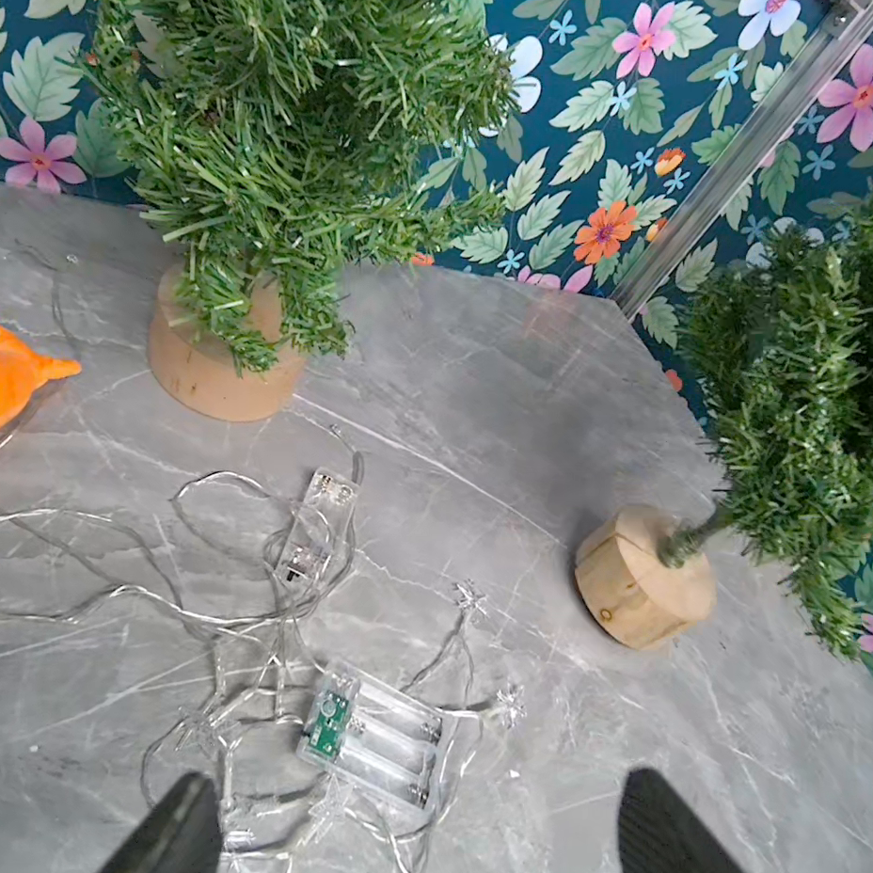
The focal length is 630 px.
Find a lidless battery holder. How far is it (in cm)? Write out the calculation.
Position in the image: (377, 735)
Opposite edges: (313, 705), (438, 769)
Size in pixels = √((438 - 313)² + (769 - 705)²) = 140 px
Actual size ≈ 8.0 cm
Distance = focal length × actual size / size in pixels = 630 × 8.0 / 140 = 36.0 cm
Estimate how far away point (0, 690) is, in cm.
28.8
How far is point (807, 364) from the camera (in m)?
0.31
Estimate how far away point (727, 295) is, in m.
0.35
